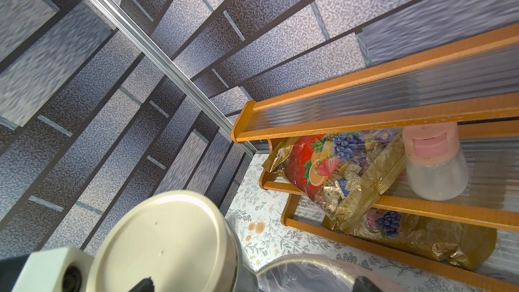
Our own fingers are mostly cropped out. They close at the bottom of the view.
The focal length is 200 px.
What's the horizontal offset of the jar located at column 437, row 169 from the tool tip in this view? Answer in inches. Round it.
9 to the right
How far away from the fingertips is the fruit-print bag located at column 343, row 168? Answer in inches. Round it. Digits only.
12
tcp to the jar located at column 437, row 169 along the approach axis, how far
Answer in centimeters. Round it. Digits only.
16
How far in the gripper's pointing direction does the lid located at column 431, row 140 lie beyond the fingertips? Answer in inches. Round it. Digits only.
6
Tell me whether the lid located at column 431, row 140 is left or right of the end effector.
right
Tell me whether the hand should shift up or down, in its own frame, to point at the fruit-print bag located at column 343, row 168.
down
